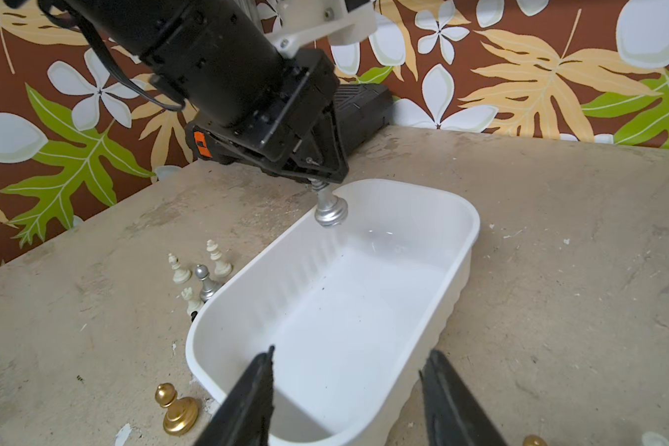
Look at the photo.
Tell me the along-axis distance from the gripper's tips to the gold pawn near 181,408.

About 9cm

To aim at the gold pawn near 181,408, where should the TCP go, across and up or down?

Left by 13cm; down by 17cm

